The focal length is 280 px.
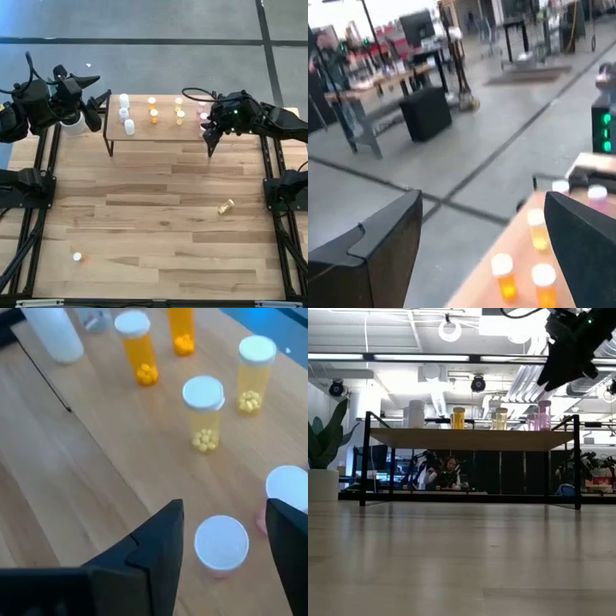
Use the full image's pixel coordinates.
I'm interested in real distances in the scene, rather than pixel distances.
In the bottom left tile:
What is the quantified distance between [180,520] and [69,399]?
0.718ft

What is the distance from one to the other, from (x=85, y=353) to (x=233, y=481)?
0.680 ft

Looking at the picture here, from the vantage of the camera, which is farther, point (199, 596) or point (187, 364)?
point (187, 364)

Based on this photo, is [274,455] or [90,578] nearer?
[90,578]

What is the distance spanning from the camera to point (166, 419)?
24.5 centimetres

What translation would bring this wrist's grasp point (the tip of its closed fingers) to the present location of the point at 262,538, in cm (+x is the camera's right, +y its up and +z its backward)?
(4.7, -3.5, -7.9)

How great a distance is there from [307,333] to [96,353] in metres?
1.819

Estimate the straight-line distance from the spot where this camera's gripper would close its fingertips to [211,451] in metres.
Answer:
0.120

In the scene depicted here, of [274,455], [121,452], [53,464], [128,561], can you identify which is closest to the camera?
[128,561]

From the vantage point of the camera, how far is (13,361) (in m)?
0.553

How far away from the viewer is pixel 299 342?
1.593 metres

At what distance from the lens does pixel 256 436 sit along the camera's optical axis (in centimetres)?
22.1

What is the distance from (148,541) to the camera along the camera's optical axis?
72 mm

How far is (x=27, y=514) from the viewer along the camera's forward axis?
39.6 cm

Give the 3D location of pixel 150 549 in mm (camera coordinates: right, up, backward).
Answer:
(-1, -21, -67)

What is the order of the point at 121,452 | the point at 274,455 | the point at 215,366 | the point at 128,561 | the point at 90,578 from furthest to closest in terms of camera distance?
the point at 215,366 → the point at 121,452 → the point at 274,455 → the point at 128,561 → the point at 90,578

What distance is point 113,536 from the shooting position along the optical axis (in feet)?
1.170

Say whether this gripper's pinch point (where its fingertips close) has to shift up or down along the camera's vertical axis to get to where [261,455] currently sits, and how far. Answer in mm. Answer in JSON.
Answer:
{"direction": "up", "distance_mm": 24}

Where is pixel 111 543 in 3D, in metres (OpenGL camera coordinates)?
(-0.050, -0.100, -0.353)

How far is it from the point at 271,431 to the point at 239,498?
67mm

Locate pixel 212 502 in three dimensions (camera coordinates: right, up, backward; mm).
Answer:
(44, -30, -203)

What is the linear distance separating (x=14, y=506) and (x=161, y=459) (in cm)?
26.6

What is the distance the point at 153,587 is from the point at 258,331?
195.9 cm

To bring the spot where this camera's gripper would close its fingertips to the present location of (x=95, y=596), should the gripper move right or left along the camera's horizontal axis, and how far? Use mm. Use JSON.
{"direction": "left", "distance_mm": 37}

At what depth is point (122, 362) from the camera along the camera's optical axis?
0.945 ft

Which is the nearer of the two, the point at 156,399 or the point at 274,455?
the point at 274,455

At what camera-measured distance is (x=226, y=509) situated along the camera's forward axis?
0.650 ft
